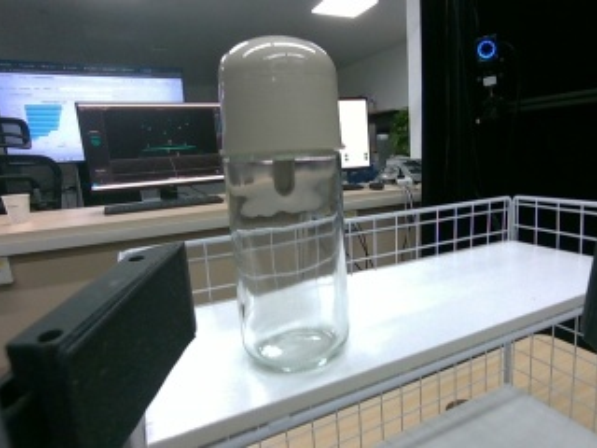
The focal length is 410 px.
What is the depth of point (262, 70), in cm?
18.0
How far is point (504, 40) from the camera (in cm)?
130.6
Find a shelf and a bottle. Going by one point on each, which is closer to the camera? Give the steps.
Shelf: pixel (454, 295), depth ≈ 30.6 cm
Bottle: pixel (286, 232), depth ≈ 19.2 cm
Comparison: 19.2 < 30.6
Closer to the camera: bottle
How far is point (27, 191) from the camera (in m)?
1.91
